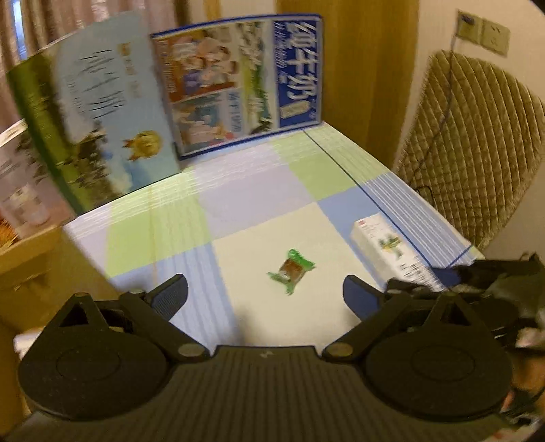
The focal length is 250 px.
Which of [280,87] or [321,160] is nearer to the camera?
[321,160]

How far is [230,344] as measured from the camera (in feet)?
0.63

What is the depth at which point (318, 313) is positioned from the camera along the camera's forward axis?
20.5 cm

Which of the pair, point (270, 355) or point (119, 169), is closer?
point (270, 355)

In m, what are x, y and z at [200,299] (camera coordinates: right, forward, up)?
(-0.061, 0.224, -0.078)

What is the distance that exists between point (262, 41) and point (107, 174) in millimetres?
311

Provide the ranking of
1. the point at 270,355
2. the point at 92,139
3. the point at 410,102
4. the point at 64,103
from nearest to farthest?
the point at 270,355 < the point at 64,103 < the point at 92,139 < the point at 410,102

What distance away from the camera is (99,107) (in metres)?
0.26

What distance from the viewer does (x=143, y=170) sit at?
34.7 centimetres

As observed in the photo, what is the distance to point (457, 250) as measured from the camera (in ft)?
0.74

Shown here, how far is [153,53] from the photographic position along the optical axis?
0.26m

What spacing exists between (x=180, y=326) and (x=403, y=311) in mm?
193

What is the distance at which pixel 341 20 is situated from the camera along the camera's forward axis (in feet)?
1.42

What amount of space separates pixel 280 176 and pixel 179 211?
14.0 centimetres

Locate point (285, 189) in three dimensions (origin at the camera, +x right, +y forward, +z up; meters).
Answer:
(0.025, 0.318, 0.034)

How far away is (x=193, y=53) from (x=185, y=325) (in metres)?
0.34

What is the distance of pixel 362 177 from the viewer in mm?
323

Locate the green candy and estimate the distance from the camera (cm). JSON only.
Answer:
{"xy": [291, 270], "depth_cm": 23.8}
